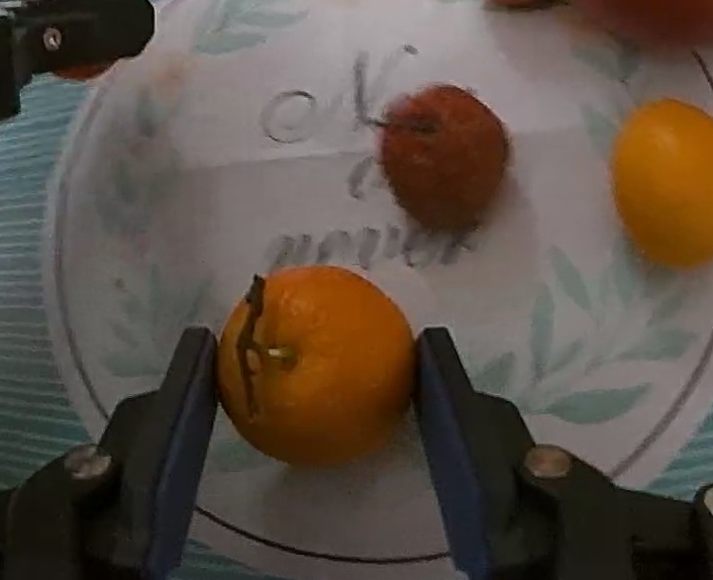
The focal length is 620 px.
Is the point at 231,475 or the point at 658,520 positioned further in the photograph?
the point at 231,475

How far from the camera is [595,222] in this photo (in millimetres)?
138

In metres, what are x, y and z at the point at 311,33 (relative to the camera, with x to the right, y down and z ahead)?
(-0.013, -0.075, 0.169)

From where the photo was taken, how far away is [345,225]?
0.499 feet

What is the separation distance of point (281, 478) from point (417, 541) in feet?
0.114

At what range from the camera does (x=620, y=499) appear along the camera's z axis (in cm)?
7.3

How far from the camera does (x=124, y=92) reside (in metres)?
0.180

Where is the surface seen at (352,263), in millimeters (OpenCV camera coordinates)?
(-1, -6, 150)

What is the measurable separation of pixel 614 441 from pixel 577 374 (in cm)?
1.8

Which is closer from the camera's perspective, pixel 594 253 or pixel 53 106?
pixel 594 253

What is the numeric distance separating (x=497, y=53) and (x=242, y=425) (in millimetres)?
115

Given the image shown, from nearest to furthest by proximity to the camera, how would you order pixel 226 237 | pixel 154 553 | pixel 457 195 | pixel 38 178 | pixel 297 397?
pixel 154 553 < pixel 297 397 < pixel 457 195 < pixel 226 237 < pixel 38 178

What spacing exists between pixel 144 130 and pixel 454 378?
12.4 cm

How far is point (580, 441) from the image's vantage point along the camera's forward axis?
0.128 meters

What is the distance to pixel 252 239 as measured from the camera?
15.7cm

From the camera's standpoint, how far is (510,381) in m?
0.134

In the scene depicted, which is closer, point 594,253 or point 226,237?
point 594,253

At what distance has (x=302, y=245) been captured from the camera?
6.05 inches

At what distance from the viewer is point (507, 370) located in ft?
0.443

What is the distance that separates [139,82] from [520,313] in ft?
0.442

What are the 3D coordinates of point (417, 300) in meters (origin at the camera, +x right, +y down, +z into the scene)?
(0.014, 0.003, 0.144)

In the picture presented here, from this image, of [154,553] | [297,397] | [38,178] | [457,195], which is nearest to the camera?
[154,553]

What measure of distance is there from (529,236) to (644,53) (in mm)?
62
